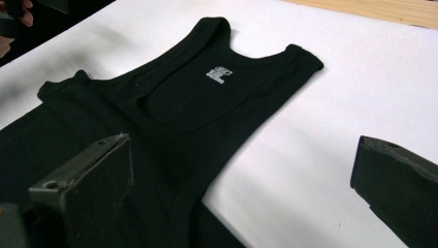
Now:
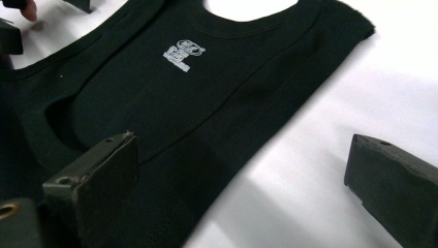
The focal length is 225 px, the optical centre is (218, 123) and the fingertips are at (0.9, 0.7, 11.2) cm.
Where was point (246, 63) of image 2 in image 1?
[257, 79]
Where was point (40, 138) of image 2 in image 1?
[133, 116]
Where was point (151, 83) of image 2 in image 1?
[200, 89]
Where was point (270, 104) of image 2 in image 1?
[271, 99]
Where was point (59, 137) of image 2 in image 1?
[147, 116]
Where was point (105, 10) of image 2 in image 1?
[160, 47]
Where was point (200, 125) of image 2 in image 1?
[233, 109]
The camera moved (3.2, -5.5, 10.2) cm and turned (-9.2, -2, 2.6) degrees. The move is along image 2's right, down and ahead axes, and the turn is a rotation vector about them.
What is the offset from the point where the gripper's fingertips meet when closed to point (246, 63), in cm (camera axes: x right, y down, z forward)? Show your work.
In image 1: (257, 79)
Lens distortion: small
With the camera's turn undone = (257, 79) rotated by (9.2, 2, -2.6) degrees = (264, 37)
Disparity in y = 37 - 63 = -26 px
Pixels from centre = 37 - 123 = -86 px
Depth = (focal length × move down - pixels from centre × move ahead) / disparity = (225 × (-5.5) - (-86) × 10.2) / (-26) = (-1237.5 - (-877.2)) / (-26) = -360.3 / (-26) = 13.9 cm
Right of the camera = (x - centre x) × depth / focal length = (246 - 218) × 13.9 / 225 = 1.7 cm
Down from the camera = (y - centre y) × depth / focal length = (63 - 123) × 13.9 / 225 = -3.7 cm
Offset = (right, down, depth) - fingertips = (1.7, -3.7, 13.9) - (0.9, 0.7, 11.2) = (0.8, -4.4, 2.7) cm
Is that point where the fingertips would close? no
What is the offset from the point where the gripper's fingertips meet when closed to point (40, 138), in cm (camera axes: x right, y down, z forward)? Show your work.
In image 1: (133, 116)
Lens distortion: small
With the camera's turn undone = (133, 116) rotated by (9.2, 2, -2.6) degrees = (139, 83)
Disparity in x = 139 - 40 = 99 px
Pixels from centre = 139 - 218 = -79 px
Depth = (focal length × move right - pixels from centre × move ahead) / disparity = (225 × 3.2 - (-79) × 10.2) / 99 = (720 - (-805.8)) / 99 = 1525.8 / 99 = 15.4 cm
Right of the camera = (x - centre x) × depth / focal length = (40 - 218) × 15.4 / 225 = -12.2 cm
Down from the camera = (y - centre y) × depth / focal length = (138 - 123) × 15.4 / 225 = 1.0 cm
Offset = (right, down, depth) - fingertips = (-12.2, 1.0, 15.4) - (0.9, 0.7, 11.2) = (-13.1, 0.3, 4.2) cm
Is that point where the fingertips would close? no
